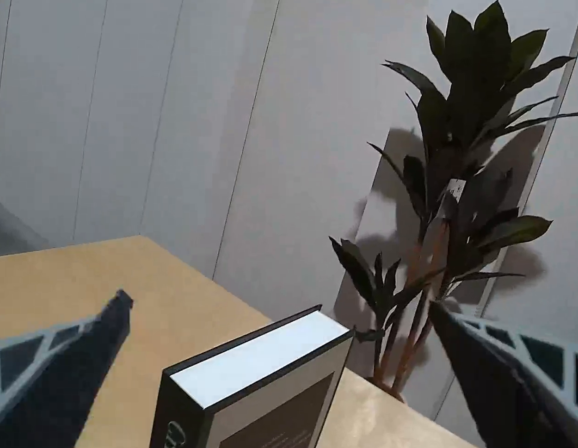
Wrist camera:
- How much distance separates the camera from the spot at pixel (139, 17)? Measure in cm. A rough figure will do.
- The camera is 194 cm from the spot at pixel (139, 17).
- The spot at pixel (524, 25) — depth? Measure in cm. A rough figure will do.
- Roughly 129 cm from the viewpoint.
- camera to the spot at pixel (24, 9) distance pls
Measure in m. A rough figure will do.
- Depth: 1.54 m.
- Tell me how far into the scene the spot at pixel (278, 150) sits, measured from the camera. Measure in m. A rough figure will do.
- Looks like 2.11 m.
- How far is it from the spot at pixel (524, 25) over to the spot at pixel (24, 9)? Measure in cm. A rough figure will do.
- 177 cm or so.
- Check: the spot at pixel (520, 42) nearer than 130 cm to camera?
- yes
